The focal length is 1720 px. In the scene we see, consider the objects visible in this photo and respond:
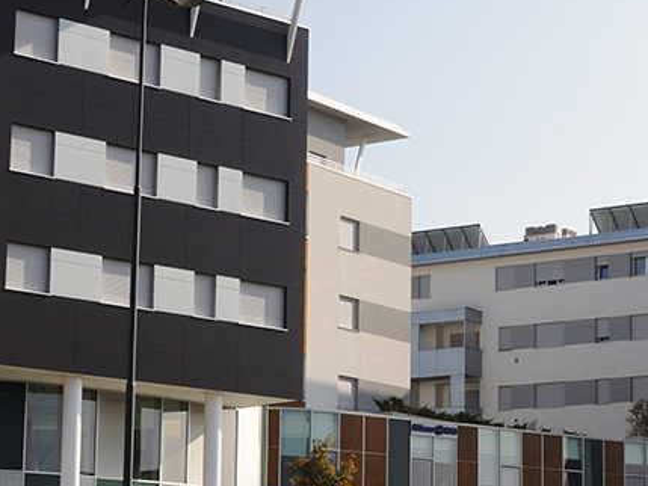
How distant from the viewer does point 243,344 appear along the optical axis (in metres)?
46.2

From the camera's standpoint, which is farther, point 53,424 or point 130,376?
point 53,424

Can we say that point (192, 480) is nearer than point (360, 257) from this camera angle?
Yes

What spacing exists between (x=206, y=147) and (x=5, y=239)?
6.63m

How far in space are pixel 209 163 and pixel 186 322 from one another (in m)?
4.43

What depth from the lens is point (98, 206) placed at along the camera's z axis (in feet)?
144

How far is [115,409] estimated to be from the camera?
45256 millimetres

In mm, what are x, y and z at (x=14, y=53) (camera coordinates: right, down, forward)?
(-7732, -4734, 43192)

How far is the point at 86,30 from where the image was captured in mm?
44577

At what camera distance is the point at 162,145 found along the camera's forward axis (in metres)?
45.2

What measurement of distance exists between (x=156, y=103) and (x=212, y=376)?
7328 millimetres

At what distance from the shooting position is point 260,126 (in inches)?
1880

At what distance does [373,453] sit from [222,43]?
16.6 m

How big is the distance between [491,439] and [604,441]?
588 cm

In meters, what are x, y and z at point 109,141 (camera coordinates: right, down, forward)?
(-5.53, -2.63, 44.58)

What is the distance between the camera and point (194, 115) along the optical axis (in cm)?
4602

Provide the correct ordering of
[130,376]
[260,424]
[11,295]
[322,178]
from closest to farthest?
[130,376] < [11,295] < [260,424] < [322,178]

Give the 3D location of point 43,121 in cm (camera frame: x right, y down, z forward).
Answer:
(-705, -305, 4336)

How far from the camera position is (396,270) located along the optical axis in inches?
2766

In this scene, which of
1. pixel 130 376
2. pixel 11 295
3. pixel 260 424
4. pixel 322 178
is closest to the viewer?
pixel 130 376

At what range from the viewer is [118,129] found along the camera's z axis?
44.8 metres

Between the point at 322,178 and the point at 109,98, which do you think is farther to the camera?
the point at 322,178

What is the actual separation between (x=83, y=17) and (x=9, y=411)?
10.3 metres
